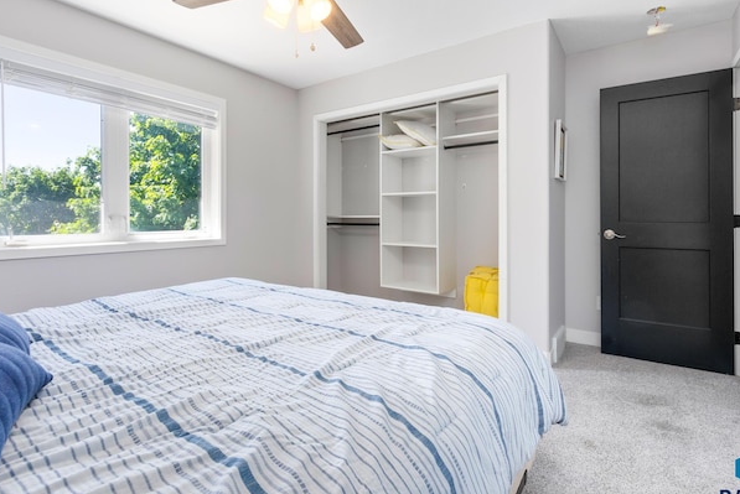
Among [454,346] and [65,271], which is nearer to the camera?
[454,346]

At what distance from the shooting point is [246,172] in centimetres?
358

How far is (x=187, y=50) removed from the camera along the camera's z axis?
3.13 m

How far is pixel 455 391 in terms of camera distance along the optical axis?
935 mm

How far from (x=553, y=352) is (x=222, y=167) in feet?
9.65

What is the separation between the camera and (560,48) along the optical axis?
10.2 ft

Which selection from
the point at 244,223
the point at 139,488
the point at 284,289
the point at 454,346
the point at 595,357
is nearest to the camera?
the point at 139,488

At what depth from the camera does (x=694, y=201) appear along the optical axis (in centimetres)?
276

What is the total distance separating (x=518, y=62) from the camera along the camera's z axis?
9.18 ft

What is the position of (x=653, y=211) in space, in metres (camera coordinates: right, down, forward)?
(2.07, -0.26, 2.90)

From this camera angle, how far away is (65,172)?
261 cm

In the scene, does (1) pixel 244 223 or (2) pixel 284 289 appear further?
(1) pixel 244 223

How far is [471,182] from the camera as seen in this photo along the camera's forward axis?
358cm

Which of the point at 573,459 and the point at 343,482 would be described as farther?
the point at 573,459

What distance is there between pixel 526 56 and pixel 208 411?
2920 mm

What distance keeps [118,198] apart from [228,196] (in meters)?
0.82

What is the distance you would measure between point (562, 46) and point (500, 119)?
896 mm

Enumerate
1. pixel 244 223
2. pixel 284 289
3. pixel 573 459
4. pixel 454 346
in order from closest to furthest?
pixel 454 346, pixel 573 459, pixel 284 289, pixel 244 223

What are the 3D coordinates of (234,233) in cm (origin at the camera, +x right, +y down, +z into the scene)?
(-117, -12, 352)

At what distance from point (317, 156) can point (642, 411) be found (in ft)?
10.5

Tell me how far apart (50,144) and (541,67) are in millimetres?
3203

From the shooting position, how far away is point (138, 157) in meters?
2.96

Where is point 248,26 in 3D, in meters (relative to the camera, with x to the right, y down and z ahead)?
(-0.83, -1.52, 2.79)
